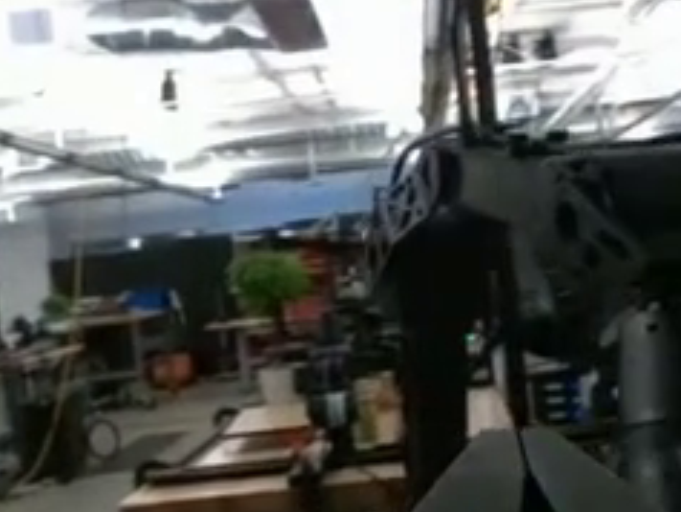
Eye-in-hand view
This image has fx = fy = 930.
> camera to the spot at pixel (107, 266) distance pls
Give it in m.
6.046 m
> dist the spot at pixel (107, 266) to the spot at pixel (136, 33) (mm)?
1526 mm
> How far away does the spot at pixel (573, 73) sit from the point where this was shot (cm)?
551.8 cm
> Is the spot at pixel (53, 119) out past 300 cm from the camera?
yes
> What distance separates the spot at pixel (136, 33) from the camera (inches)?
208.1 in
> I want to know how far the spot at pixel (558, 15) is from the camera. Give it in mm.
5400 mm
